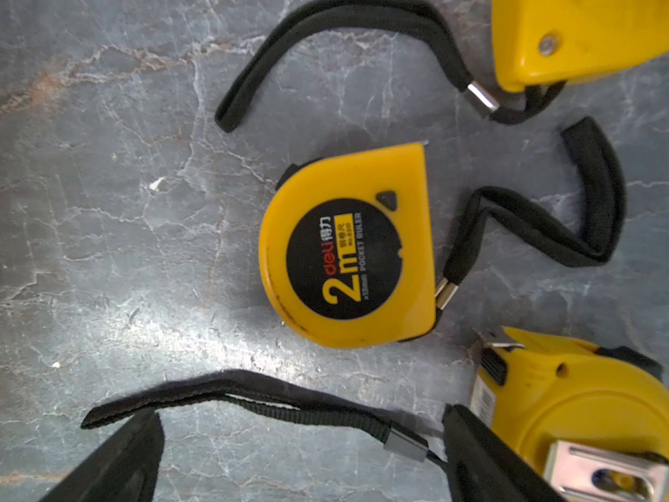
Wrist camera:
Measured left/right from the fingertips, the tape measure seen at [576, 403] sits 3.3 in right.
Measured left/right from the fingertips, the black strap seen at [376, 11] sits 1.0 in right.
Only counting the approach direction, the black strap seen at [376, 11] is forward of the fingertip plane by 2.7 in.
In the eye-in-hand camera, the up/down gap between the gripper's aim and the black strap seen at [376, 11] is 4.3 in up.
